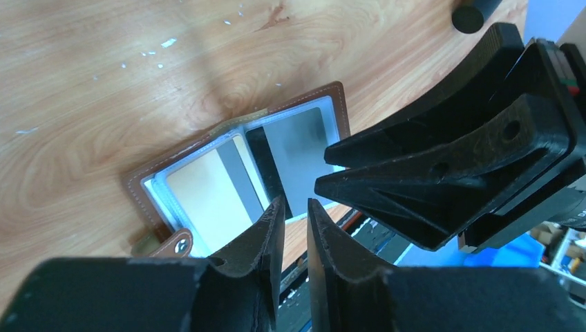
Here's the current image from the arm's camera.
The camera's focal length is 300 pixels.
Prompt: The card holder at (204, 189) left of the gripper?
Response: yes

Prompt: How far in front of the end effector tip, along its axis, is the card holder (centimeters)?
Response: 3.1 cm

